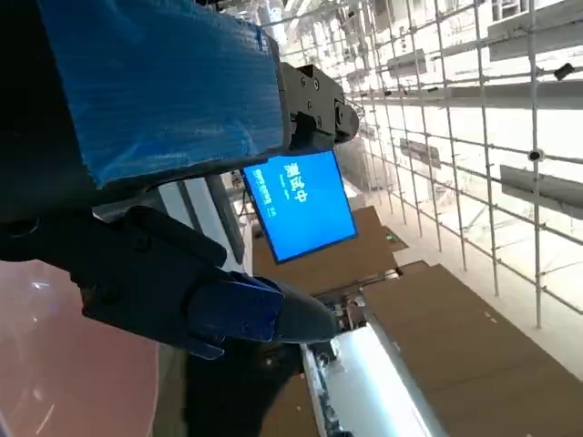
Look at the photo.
The point at [288, 244] sits 136 centimeters from the camera.
Seen from the camera, the point at [295, 215] lies at a depth of 135 centimeters.
The camera's distance to the point at [324, 158] comes out to 134 centimeters.
A string stretched from the point at [324, 158] to the point at [288, 244] would measure 35 centimeters.
